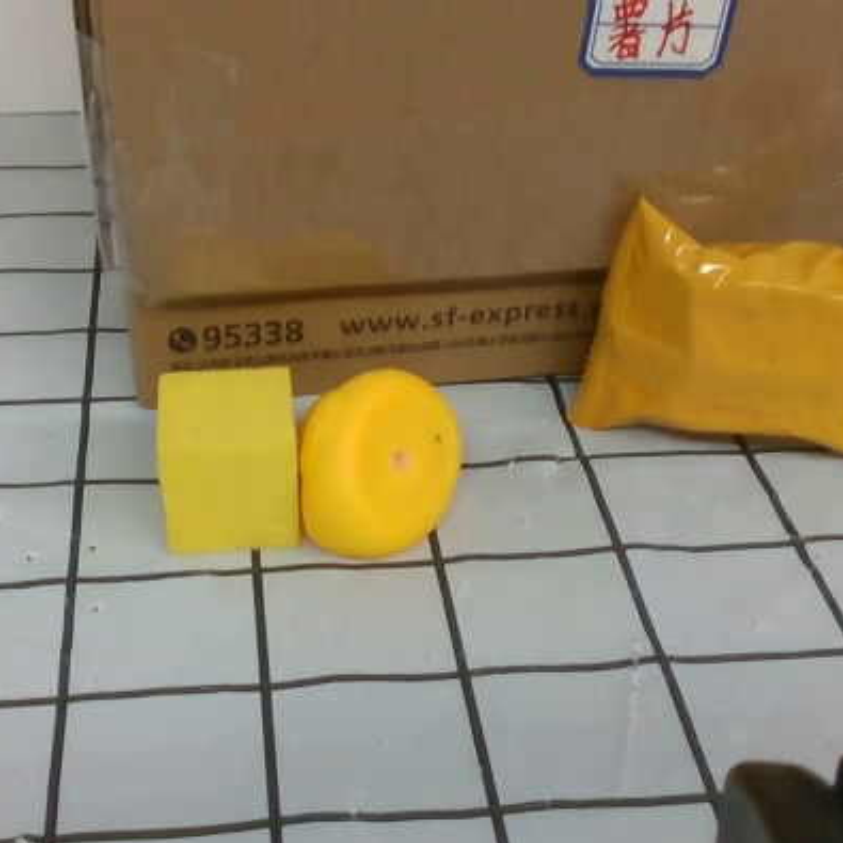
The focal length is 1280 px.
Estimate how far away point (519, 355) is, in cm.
39.6
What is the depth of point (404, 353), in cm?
39.0
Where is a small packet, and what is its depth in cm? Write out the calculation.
Location: (752, 325)
Opposite edges: (736, 434), (763, 243)
Apparent size = sqrt((763 - 736)^2 + (434 - 243)^2) = 193 px
Real size ≈ 5.4 cm
Depth = focal length * real size / apparent size = 1280 * 5.4 / 193 = 35.8 cm
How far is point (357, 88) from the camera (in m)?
0.327
